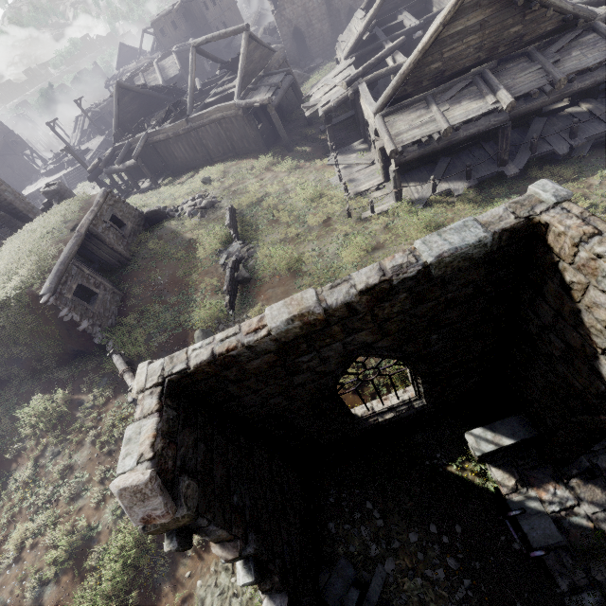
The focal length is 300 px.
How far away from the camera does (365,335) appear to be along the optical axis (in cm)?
448

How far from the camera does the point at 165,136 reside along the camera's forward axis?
23938 millimetres

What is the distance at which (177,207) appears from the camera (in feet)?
62.2

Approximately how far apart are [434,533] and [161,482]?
584 centimetres

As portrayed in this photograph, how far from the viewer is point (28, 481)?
9.26 m

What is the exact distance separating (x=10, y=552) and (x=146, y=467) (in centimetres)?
888

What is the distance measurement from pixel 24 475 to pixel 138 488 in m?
9.85

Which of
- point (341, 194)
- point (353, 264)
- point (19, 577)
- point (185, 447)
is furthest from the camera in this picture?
point (341, 194)

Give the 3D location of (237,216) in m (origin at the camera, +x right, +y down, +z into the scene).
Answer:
(-3.76, -4.95, 17.33)

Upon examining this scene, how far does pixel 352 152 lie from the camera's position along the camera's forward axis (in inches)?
740

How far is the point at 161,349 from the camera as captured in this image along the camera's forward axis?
464 inches

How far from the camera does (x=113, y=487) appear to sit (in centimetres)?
329

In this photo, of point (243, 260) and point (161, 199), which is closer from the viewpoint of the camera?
point (243, 260)

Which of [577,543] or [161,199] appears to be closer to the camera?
[577,543]

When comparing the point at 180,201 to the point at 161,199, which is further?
the point at 161,199

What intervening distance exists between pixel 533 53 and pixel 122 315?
20209 millimetres

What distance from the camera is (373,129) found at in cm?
1426

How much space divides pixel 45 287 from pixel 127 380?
5635 millimetres

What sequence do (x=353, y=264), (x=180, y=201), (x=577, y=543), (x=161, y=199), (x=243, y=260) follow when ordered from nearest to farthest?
1. (x=577, y=543)
2. (x=353, y=264)
3. (x=243, y=260)
4. (x=180, y=201)
5. (x=161, y=199)

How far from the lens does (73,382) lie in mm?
11570

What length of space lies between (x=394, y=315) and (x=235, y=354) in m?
2.28

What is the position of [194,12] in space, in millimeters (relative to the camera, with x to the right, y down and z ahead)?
(-14491, -38791, 40500)

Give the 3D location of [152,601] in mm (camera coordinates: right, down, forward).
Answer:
(-3421, 6809, 6906)
